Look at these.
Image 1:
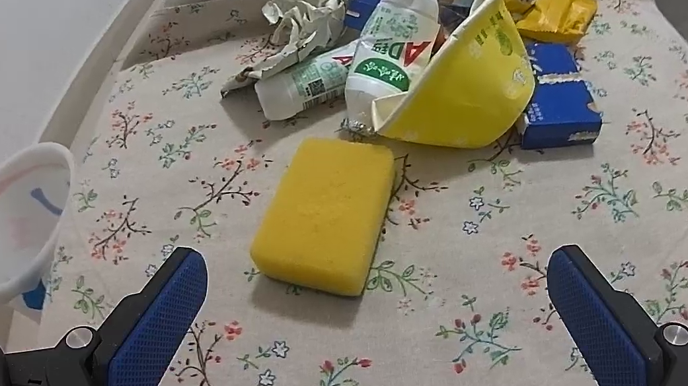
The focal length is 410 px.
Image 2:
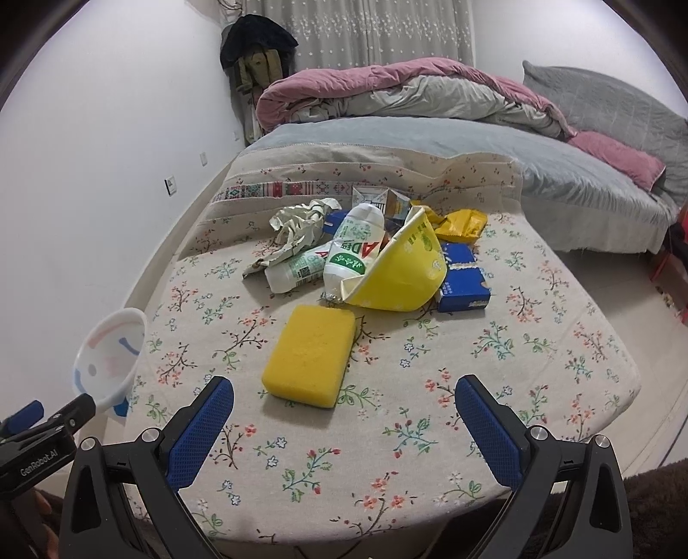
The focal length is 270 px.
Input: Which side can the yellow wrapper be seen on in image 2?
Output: right
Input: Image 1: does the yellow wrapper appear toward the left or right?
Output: right
